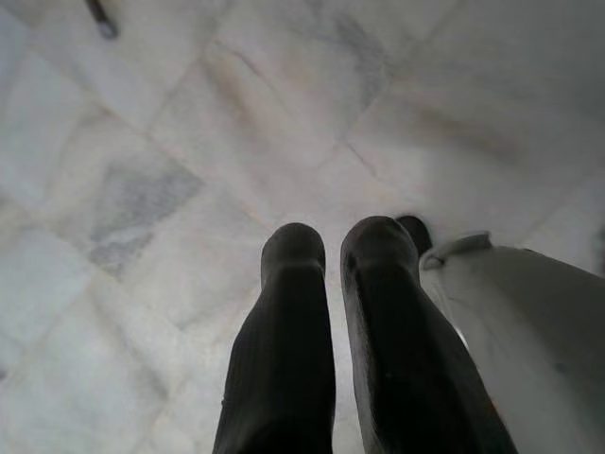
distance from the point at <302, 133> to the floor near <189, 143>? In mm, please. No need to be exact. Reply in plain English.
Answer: roughly 190 millimeters
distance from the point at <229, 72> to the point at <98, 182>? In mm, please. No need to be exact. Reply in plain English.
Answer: roughly 296 millimeters
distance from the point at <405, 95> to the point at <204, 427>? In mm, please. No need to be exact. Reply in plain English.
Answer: roughly 664 millimeters
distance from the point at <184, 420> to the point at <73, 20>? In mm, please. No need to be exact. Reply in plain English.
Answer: roughly 720 millimeters
